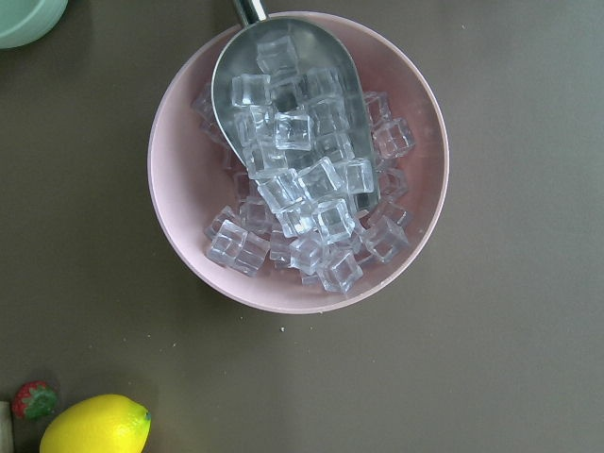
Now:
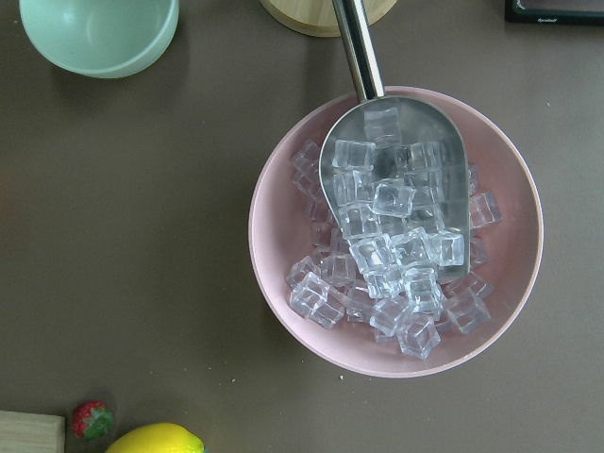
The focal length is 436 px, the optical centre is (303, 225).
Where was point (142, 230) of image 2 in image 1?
[63, 204]
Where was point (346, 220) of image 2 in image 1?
[251, 160]
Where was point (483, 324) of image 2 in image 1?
[402, 250]
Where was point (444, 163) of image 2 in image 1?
[344, 91]
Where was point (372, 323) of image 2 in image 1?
[293, 264]
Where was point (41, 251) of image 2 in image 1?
out of view
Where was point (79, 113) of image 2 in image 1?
out of view
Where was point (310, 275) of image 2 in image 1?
[226, 222]
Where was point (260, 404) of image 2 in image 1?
[203, 365]
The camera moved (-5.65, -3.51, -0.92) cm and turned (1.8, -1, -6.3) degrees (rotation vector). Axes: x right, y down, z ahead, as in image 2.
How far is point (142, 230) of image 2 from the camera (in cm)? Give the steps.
Same point in image 1: (63, 204)
Lens distortion: small
Without the rotation = (63, 204) rotated by (-1.8, 1, 6.3) degrees = (76, 192)
Disparity in x = 76 - 142 = -66 px
Pixels from centre = 76 - 303 = -227 px
Depth = (focal length × move right - pixels from centre × move ahead) / disparity = (436 × (-5.65) - (-227) × (-0.92)) / (-66) = (-2463.4 - 208.84) / (-66) = -2672.24 / (-66) = 40.5 cm
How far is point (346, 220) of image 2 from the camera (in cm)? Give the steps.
Same point in image 1: (251, 160)
Lens distortion: small
Without the rotation = (251, 160) rotated by (-1.8, 1, 6.3) degrees = (266, 169)
Disparity in x = 266 - 346 = -80 px
Pixels from centre = 266 - 303 = -37 px
Depth = (focal length × move right - pixels from centre × move ahead) / disparity = (436 × (-5.65) - (-37) × (-0.92)) / (-80) = (-2463.4 - 34.04) / (-80) = -2497.44 / (-80) = 31.2 cm
